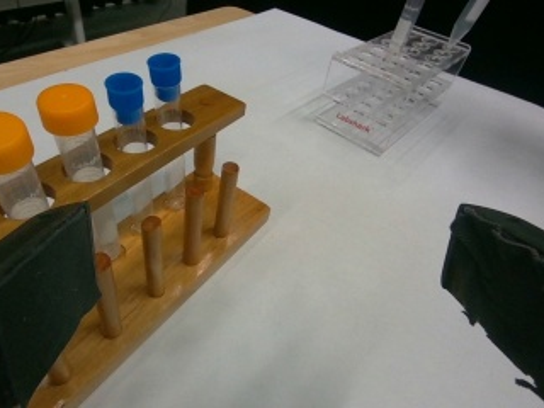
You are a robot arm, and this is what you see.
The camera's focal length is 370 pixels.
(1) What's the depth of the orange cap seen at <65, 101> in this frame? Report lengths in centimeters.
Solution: 13.9 cm
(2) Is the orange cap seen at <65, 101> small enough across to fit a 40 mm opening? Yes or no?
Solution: yes
